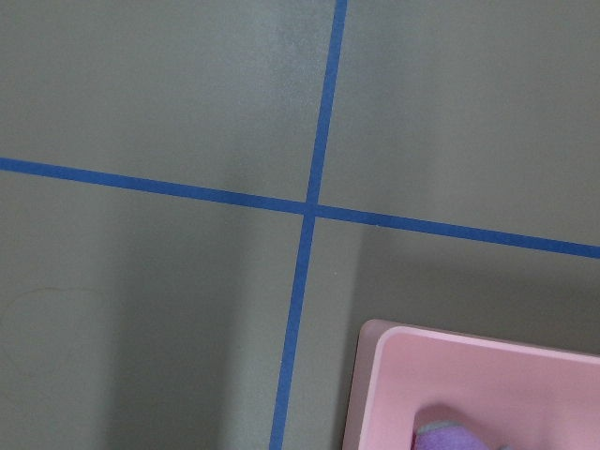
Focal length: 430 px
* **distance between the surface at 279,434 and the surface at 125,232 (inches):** 8.0
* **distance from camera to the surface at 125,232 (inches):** 13.8
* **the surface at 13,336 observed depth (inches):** 13.5
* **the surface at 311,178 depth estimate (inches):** 14.2
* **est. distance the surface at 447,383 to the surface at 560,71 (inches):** 11.1
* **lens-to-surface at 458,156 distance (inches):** 14.4
